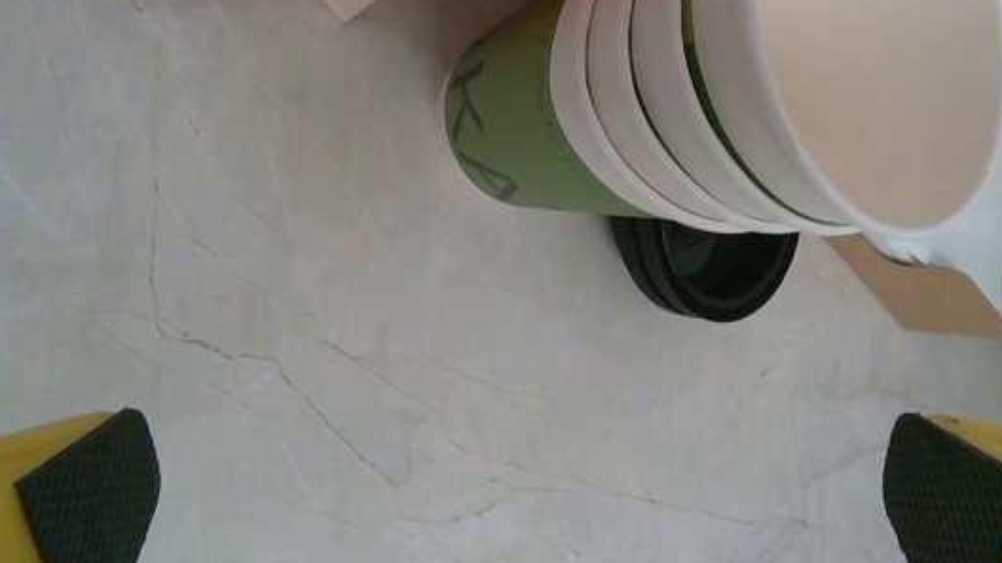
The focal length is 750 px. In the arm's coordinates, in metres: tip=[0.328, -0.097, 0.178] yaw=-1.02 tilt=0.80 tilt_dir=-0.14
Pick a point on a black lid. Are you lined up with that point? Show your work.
Black lid: at (697, 273)
Spot straight below the gripper: (231, 349)
Offset right in the picture ≈ 0.170 m
Offset up in the picture ≈ 0.021 m
Picture right, in the arm's axes = (cos(yaw), sin(yaw)) = (cos(-1.02), sin(-1.02)) = (0.523, -0.852)
Picture up, in the arm's axes = (-sin(yaw), cos(yaw)) = (0.852, 0.523)
Move = offset right * picture right + offset up * picture up = 0.170 * (0.523, -0.852) + 0.021 * (0.852, 0.523) = (0.107, -0.134) m
Target = tip + move = (0.328, -0.097) + (0.107, -0.134) = (0.435, -0.231) m
Distance to move = sqrt(0.107^2 + (-0.134)^2) = 0.171 m
Lined up (within 0.02 m)? 0.171 >= 0.02, so no
